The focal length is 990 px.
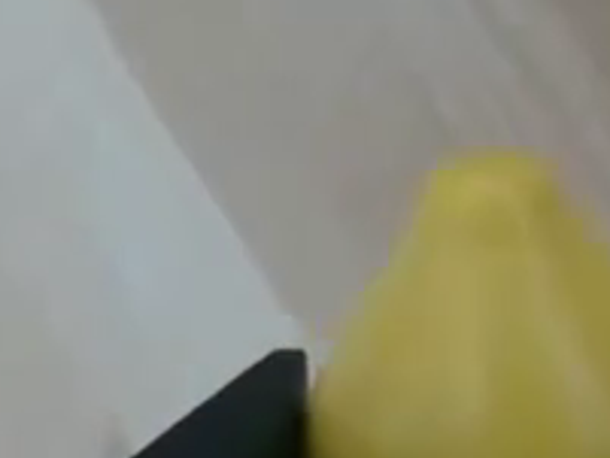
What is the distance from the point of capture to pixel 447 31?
179 mm

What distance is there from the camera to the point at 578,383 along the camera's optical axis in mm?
80

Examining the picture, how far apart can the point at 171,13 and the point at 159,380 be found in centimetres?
7.4

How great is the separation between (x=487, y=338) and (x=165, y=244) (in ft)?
0.416

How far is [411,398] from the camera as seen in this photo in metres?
0.084

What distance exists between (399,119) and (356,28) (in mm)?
18

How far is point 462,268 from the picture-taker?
8.4 cm

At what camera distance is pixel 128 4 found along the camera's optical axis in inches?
7.65

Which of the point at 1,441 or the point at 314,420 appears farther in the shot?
the point at 1,441

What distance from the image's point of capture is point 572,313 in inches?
3.23

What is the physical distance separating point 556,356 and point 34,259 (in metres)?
0.149

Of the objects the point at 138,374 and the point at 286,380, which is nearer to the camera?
the point at 286,380

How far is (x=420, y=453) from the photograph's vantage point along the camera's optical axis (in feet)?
0.272

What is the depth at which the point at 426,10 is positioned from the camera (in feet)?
0.587

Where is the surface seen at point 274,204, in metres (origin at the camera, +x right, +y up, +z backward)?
(-0.005, 0.005, -0.194)

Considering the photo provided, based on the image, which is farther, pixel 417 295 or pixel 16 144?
pixel 16 144

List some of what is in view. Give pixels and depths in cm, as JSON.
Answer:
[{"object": "yellow toy lemon", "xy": [523, 441], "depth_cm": 8.0}]

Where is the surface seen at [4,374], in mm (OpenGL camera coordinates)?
(-62, -31, -217)
